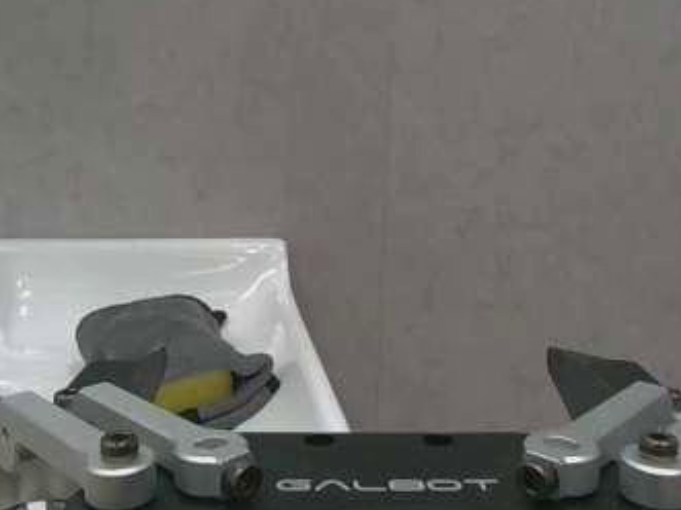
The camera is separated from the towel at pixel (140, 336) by 52.4 centimeters.
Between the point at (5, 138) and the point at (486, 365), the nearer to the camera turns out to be the point at (5, 138).
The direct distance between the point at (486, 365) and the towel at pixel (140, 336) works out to 36.0 centimeters.
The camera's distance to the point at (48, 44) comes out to 62.9 centimeters.
